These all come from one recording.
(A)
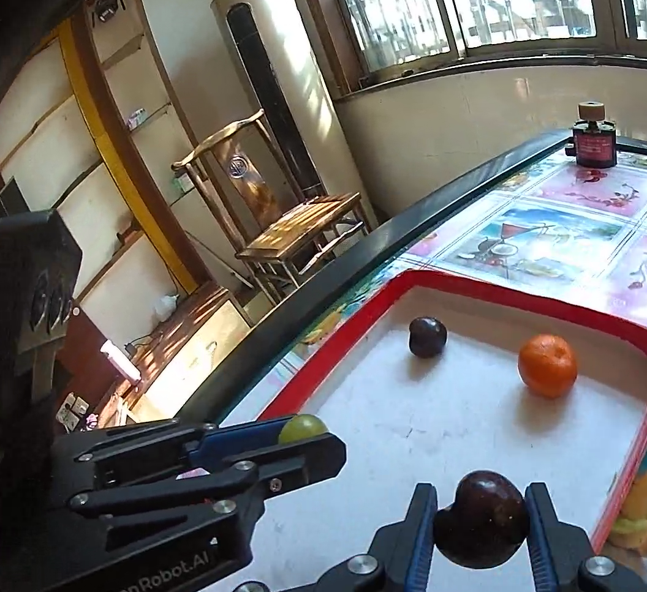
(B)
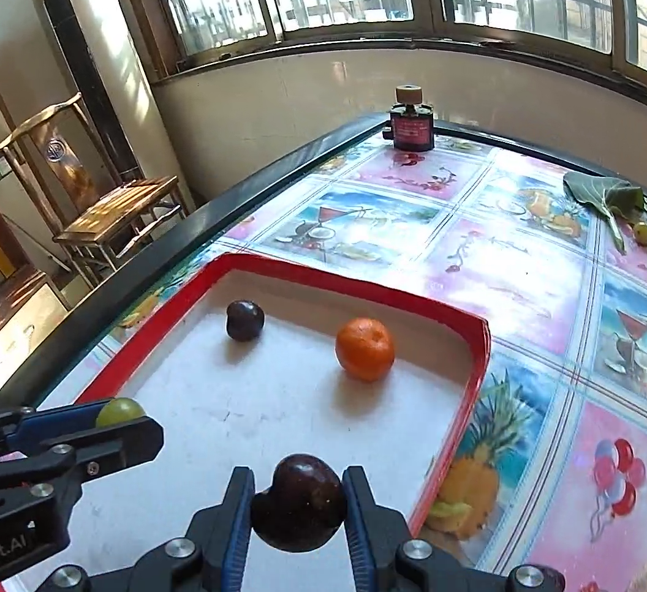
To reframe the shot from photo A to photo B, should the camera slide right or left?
right

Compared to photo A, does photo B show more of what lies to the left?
no

